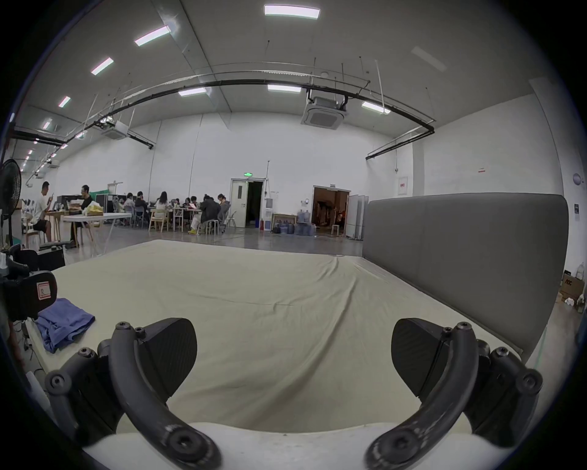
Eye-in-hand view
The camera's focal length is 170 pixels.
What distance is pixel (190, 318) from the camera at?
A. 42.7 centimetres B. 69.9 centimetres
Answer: A
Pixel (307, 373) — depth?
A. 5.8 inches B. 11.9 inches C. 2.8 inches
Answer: B
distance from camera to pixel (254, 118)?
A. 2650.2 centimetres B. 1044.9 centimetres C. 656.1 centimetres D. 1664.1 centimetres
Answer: C
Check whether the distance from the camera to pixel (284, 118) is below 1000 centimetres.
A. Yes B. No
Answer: A
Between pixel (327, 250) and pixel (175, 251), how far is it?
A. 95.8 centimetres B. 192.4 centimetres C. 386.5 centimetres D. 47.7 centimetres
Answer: C
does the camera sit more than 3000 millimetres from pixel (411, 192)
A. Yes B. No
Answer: A
